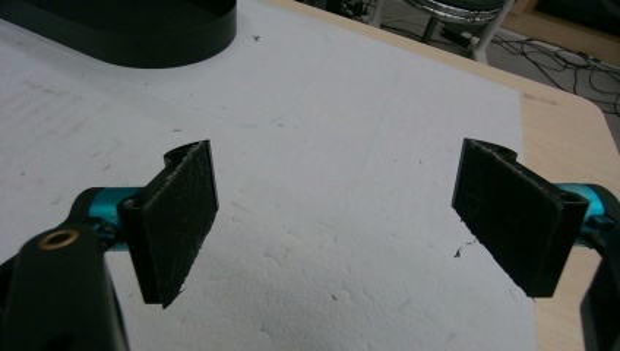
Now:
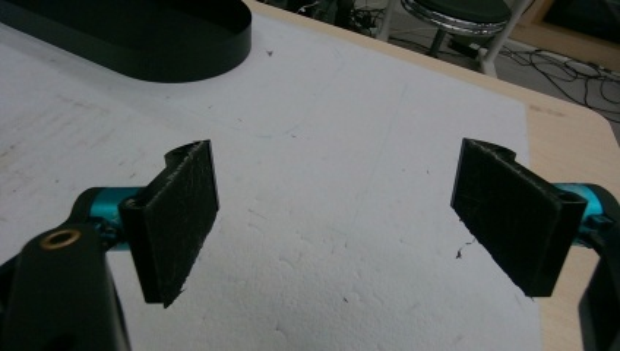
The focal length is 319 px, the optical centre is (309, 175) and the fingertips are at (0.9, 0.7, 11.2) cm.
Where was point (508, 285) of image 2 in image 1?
[502, 280]
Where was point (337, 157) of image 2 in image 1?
[326, 147]
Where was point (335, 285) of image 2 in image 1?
[323, 283]
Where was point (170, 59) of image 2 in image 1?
[148, 42]
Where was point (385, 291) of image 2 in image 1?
[376, 288]
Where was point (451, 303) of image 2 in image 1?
[444, 299]
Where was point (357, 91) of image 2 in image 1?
[348, 78]
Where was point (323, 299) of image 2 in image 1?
[311, 297]
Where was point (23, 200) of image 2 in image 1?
out of view
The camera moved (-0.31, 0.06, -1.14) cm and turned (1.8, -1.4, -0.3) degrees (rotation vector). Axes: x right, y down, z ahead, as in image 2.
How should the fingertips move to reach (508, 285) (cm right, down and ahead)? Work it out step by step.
Same point in image 1: (502, 280)
Lens distortion: small
With the camera's turn undone = (502, 280) rotated by (-1.8, 1.4, 0.3) degrees = (514, 294)
Shift in y = 294 - 285 = 9 px, too small to triangulate
Depth by eye ≈ 19.5 cm
Right of the camera ≈ 12.3 cm
Down from the camera ≈ 6.9 cm
From the fingertips = (right, down, depth) - fingertips = (12.3, 6.9, 19.5) - (0.9, 0.7, 11.2) = (11.4, 6.2, 8.3) cm
Between the fingers? no
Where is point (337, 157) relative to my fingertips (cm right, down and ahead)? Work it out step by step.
Same point in image 1: (326, 147)
Lens distortion: small
With the camera's turn undone = (326, 147) rotated by (-1.8, 1.4, 0.3) degrees = (334, 157)
Shift in x = 334 - 337 = -3 px, too small to triangulate
Depth by eye ≈ 25.1 cm
Right of the camera = (x - centre x) · depth / focal length = (337 - 309) · 25.1 / 319 = 2.2 cm
Down from the camera = (y - centre y) · depth / focal length = (157 - 175) · 25.1 / 319 = -1.4 cm
From the fingertips = (right, down, depth) - fingertips = (2.2, -1.4, 25.1) - (0.9, 0.7, 11.2) = (1.3, -2.1, 13.9) cm
Between the fingers? no
